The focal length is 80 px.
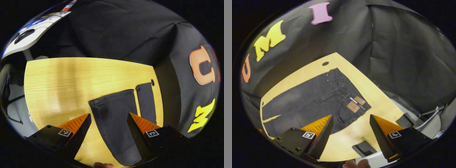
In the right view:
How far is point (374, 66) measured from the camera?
81.6cm

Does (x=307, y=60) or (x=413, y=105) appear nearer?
(x=307, y=60)

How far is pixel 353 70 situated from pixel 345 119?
278 mm

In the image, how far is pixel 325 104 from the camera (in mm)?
280

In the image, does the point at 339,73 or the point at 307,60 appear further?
the point at 307,60

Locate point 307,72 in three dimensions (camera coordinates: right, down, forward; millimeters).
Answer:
(-258, -90, 483)

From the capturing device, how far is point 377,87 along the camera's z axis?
290 mm

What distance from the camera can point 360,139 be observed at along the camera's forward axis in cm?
16.5

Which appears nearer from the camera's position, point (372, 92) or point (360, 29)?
point (372, 92)

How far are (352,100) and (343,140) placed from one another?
0.167 metres

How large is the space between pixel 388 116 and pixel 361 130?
102mm

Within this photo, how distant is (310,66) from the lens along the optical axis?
20.95 inches

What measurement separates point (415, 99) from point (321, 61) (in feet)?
4.004

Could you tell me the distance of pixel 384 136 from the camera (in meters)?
0.058

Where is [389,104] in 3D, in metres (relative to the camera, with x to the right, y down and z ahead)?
(0.163, 0.083, 0.227)

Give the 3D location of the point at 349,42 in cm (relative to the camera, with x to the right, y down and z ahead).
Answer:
(4.4, -42.7, 59.0)

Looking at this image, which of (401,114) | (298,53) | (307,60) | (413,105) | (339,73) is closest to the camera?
(401,114)

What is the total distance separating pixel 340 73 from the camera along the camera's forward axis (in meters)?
0.388

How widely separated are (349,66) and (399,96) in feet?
2.997

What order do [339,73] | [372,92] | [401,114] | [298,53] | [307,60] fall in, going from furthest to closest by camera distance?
[307,60]
[298,53]
[339,73]
[372,92]
[401,114]

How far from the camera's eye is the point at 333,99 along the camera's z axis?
28.9cm

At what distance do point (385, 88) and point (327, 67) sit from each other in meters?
0.852

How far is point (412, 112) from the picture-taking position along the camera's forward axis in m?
0.789
